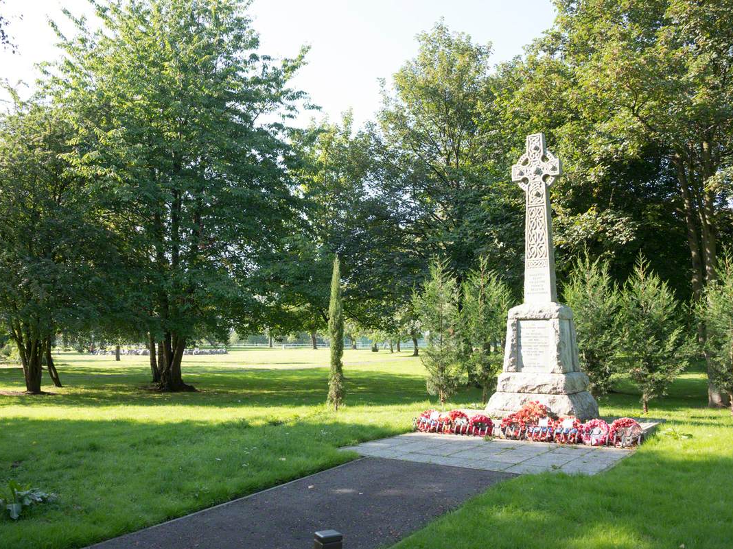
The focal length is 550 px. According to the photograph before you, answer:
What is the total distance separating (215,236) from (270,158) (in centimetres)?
382

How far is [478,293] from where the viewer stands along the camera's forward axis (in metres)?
15.0

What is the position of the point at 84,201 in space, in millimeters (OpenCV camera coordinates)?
(-9328, -2410, 18021)

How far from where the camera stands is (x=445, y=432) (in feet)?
33.5

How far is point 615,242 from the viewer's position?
16.8m

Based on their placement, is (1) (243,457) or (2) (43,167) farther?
(2) (43,167)

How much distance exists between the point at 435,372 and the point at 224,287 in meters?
7.53

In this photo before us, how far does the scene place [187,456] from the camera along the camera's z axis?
7600mm

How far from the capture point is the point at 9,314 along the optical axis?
1598 cm

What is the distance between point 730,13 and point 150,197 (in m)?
17.3

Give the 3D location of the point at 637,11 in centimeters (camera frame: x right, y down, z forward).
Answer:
(823, -798, 1695)

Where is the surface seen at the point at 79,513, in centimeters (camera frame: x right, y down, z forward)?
(-277, 231, 526)

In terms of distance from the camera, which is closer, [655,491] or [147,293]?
[655,491]

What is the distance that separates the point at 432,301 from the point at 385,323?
437 inches

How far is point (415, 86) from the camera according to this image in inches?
982

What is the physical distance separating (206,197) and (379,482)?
13.8 metres

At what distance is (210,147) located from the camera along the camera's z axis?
733 inches

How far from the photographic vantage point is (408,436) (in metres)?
9.93

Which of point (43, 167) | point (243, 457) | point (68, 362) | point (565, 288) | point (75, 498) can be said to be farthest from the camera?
point (68, 362)

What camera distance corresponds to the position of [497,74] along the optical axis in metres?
25.3

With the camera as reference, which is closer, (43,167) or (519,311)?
(519,311)

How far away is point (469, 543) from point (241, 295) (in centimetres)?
1397

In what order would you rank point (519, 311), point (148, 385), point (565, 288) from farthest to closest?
point (148, 385)
point (565, 288)
point (519, 311)
